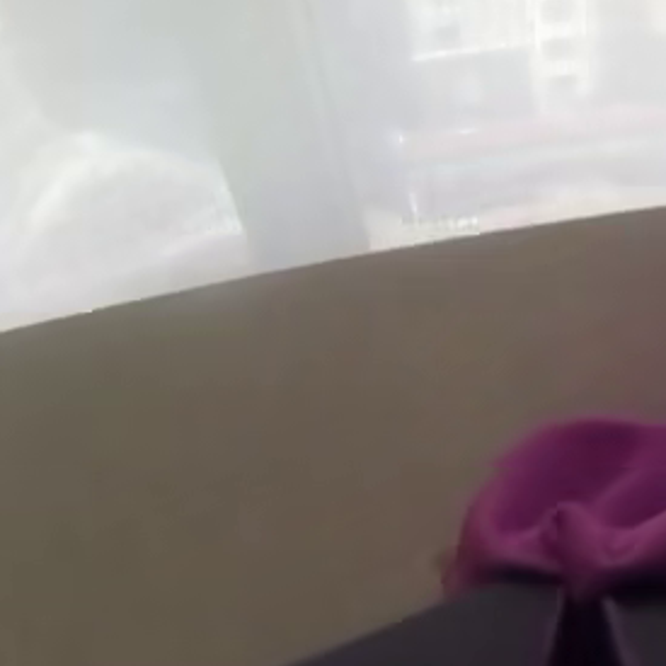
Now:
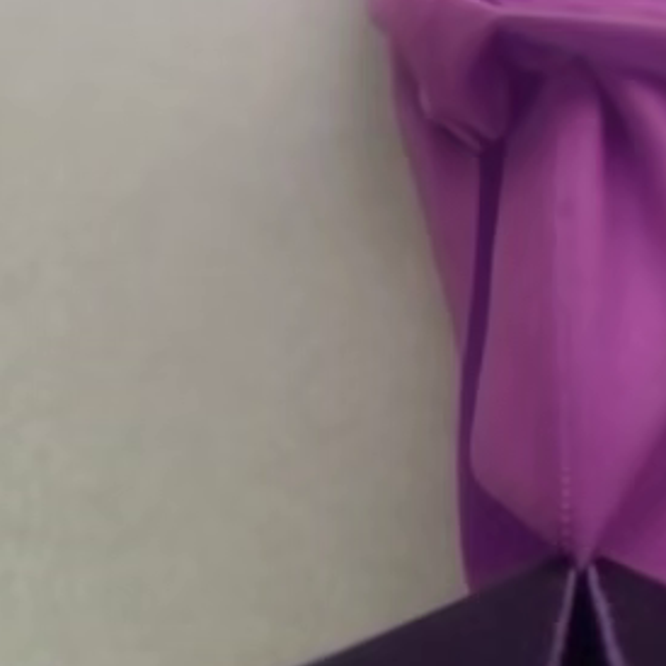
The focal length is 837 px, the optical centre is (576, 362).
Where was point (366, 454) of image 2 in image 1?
out of view
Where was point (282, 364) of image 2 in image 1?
out of view
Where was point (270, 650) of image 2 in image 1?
out of view
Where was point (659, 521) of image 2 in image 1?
out of view
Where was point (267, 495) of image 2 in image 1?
out of view
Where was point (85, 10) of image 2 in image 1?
out of view
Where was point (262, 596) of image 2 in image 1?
out of view
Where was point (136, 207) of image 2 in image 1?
out of view
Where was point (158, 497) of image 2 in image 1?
out of view
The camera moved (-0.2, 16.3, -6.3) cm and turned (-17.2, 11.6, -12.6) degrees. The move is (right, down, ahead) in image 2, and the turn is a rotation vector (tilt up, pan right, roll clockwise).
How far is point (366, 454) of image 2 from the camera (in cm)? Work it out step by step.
In image 1: out of view, so can't triangulate
Depth ≈ 19.5 cm
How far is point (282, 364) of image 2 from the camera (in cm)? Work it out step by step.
In image 1: out of view, so can't triangulate
Depth ≈ 19.8 cm
